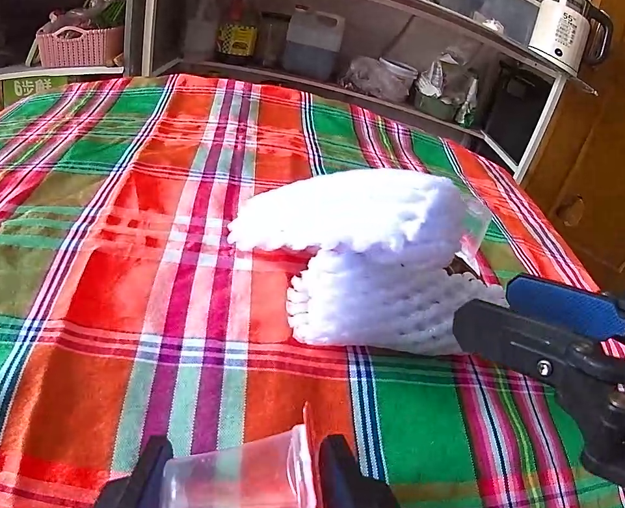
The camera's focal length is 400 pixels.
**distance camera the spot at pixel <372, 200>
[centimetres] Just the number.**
12.5

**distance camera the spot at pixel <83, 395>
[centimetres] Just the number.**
11.5

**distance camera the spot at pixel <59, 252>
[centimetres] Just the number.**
16.3

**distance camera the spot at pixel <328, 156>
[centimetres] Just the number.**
32.6

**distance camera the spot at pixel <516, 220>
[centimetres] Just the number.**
34.9

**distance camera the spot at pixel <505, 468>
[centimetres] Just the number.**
13.7

